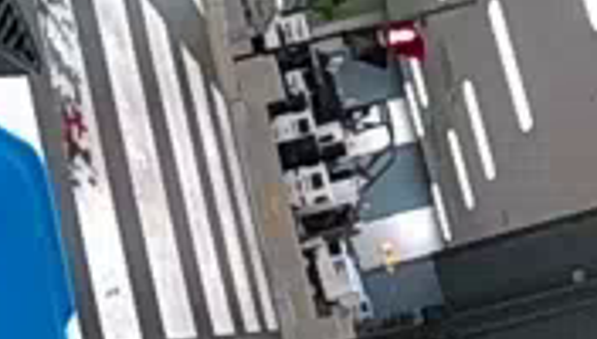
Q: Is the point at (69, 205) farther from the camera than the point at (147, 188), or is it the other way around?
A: point at (147, 188)
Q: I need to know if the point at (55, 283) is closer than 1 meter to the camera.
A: Yes
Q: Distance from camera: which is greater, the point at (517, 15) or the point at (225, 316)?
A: point at (517, 15)
